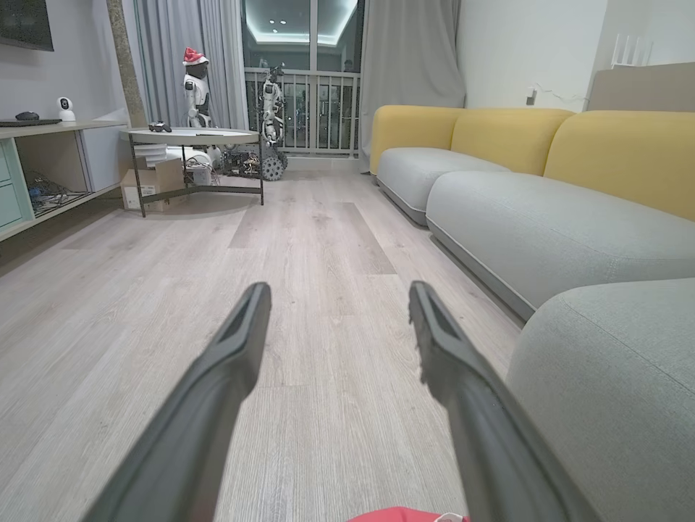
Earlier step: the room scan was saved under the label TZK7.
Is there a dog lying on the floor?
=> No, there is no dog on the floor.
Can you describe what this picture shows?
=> A living room with a pale wood floor, a yellow and grey sofa on the right, a round table on the left, and a robot wearing a red and white hat near the curtained window, seen between two dark gripper fingers.
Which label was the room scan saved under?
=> The room scan was saved under the label TZK7.
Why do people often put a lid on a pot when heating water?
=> A lid keeps the heat in, so the water boils faster.
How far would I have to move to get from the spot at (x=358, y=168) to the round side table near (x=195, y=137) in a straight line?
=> approx. 2.05 m
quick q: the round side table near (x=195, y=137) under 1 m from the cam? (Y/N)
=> N
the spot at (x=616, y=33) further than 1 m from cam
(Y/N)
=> Y
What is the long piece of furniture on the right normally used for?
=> Sitting or lounging
